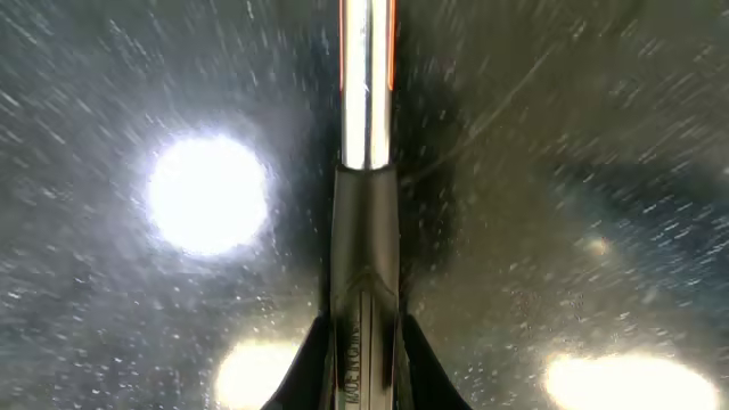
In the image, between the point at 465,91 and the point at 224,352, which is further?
the point at 224,352

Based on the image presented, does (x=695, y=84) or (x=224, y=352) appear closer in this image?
(x=695, y=84)

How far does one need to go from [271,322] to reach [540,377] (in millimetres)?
79

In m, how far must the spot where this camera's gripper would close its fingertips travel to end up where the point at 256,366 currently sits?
0.033

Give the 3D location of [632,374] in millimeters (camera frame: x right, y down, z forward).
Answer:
(80, 49, 109)

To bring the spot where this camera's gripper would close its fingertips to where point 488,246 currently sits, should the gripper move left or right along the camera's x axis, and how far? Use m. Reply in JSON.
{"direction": "right", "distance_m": 0.030}

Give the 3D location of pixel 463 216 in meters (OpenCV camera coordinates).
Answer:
(0.024, 0.002, 0.088)

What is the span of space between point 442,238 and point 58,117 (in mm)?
91

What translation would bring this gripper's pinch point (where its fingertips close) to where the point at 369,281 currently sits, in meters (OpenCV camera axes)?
(0.001, -0.014, -0.017)

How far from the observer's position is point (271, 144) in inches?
3.31

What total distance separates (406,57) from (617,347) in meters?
0.100

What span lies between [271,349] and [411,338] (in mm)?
42

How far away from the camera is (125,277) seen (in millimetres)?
94

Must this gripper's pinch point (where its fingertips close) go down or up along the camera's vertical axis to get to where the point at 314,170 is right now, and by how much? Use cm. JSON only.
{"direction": "up", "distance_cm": 3.9}

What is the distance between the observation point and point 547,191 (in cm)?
8.9

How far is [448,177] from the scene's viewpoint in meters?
0.084

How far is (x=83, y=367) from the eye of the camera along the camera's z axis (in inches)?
4.05

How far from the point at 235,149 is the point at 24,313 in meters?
0.074

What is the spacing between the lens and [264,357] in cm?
10.3

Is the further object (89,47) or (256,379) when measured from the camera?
(256,379)

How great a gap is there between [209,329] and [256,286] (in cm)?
1.9

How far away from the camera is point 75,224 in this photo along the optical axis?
0.090 m

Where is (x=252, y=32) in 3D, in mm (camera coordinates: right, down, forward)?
(-23, -37, 77)

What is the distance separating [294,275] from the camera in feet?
0.312

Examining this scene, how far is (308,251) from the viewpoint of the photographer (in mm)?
93
